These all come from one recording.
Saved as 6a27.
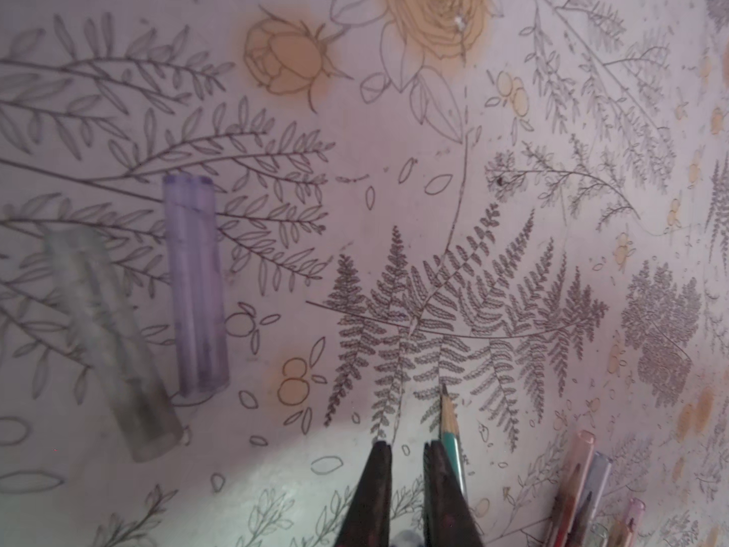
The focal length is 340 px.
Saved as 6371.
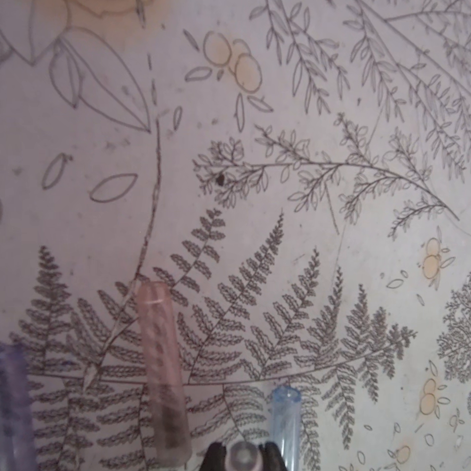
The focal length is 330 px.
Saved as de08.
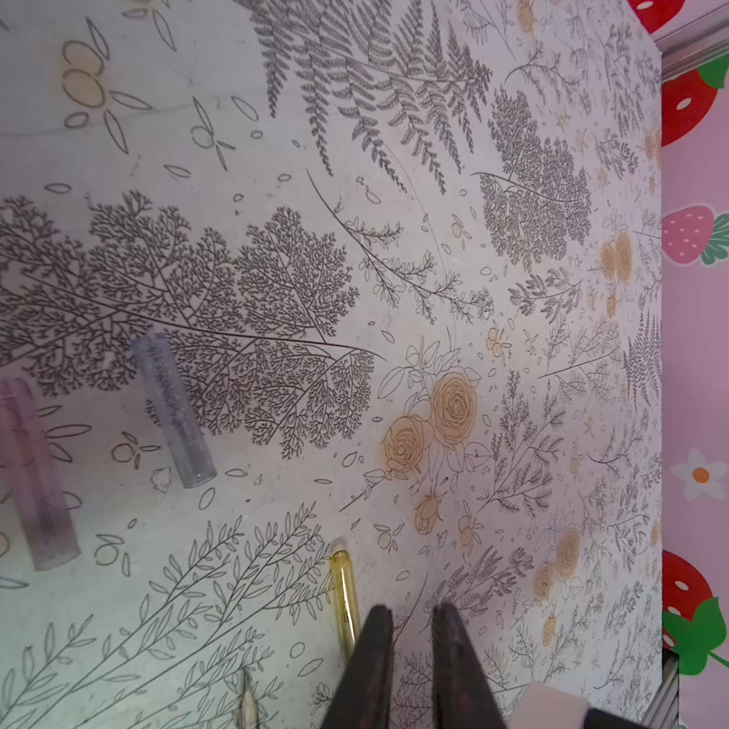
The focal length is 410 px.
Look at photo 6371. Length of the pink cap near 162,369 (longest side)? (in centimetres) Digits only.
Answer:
5.3
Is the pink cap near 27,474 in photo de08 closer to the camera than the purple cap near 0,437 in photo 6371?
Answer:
no
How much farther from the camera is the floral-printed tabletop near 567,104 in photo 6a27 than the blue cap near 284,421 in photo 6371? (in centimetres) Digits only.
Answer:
3.0
